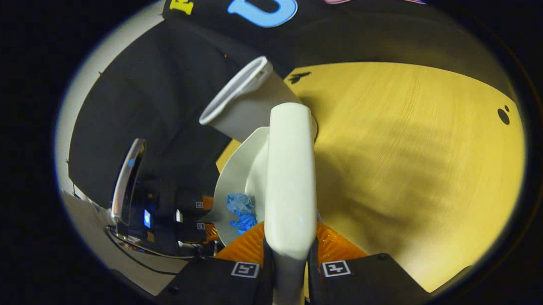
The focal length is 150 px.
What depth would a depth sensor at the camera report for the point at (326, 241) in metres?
approx. 0.086 meters

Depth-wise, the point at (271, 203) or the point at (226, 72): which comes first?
the point at (271, 203)

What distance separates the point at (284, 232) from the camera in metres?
approx. 0.087 meters

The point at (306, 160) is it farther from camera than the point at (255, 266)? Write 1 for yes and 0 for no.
1

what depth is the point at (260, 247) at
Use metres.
approx. 0.083 meters

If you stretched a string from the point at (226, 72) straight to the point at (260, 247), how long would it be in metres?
approx. 0.867 meters

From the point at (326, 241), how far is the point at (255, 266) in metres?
approx. 0.060 meters

